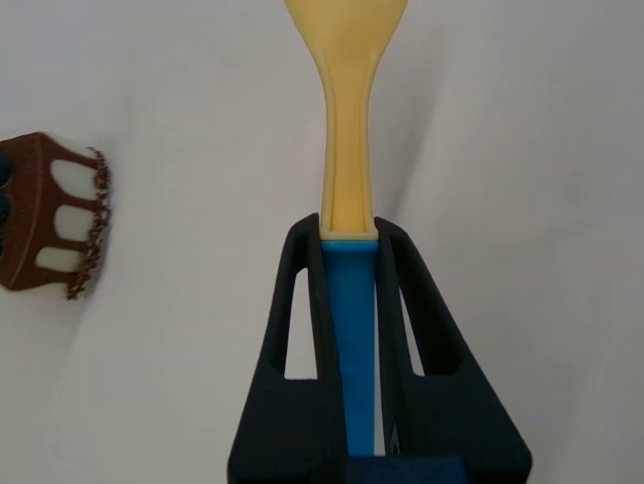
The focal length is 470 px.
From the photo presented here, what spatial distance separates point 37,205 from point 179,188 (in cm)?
6.4

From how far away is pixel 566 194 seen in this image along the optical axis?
0.699ft

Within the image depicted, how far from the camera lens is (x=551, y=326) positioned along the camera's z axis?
0.683 feet

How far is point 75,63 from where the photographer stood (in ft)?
0.81

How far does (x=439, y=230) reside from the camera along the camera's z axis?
21.8 centimetres

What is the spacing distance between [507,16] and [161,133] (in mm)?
179

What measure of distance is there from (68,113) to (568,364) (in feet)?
0.91

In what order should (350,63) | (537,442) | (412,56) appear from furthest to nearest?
(412,56) → (537,442) → (350,63)

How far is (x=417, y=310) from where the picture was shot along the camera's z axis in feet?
0.34

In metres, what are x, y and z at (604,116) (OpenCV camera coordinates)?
(0.129, -0.057, 0.214)

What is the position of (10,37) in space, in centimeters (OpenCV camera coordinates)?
(-17.2, -11.2, 25.4)

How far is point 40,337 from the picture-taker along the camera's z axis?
23.6 cm

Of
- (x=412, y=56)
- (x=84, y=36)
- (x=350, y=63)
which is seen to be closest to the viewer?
(x=350, y=63)

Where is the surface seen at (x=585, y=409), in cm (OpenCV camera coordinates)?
(11.7, 7.4, 20.4)

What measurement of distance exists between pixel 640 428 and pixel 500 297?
0.08m

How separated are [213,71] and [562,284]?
19.7 centimetres

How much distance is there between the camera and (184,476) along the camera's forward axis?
22.2 cm

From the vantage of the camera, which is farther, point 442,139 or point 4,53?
point 4,53

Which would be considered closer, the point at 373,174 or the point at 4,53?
the point at 373,174

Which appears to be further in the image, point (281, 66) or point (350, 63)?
point (281, 66)

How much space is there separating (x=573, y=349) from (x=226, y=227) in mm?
170

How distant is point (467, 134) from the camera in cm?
22.1

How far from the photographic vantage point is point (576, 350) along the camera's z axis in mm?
206
